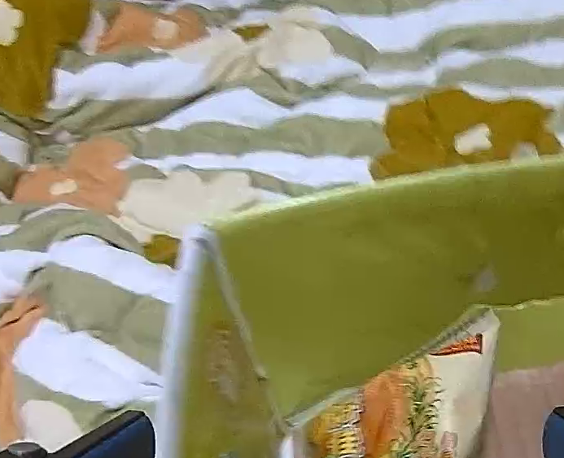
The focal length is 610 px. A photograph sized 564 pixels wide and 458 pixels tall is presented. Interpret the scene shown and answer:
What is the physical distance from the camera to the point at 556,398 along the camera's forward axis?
0.28 metres

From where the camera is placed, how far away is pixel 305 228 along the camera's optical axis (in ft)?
0.83

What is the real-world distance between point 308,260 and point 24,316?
471 mm

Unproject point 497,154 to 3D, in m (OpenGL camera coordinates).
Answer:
(0.259, 0.093, -0.698)

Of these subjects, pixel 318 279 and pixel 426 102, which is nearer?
pixel 318 279

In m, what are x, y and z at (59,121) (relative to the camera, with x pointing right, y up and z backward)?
(-0.360, 0.176, -0.925)

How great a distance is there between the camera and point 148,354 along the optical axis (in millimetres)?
546

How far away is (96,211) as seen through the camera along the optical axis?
30.26 inches

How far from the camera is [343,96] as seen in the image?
85.4 cm

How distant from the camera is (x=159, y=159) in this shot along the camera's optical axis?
0.84m

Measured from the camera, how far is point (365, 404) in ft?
0.75

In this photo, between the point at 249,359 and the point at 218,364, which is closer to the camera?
the point at 218,364

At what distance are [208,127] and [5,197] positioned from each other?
0.32 metres

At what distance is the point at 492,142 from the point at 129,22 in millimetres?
651

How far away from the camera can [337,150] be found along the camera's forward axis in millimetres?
775

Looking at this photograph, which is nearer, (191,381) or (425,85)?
(191,381)

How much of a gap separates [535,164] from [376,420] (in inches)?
4.96

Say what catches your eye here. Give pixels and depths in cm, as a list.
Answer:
- green cardboard box (360,257): 26.1 cm
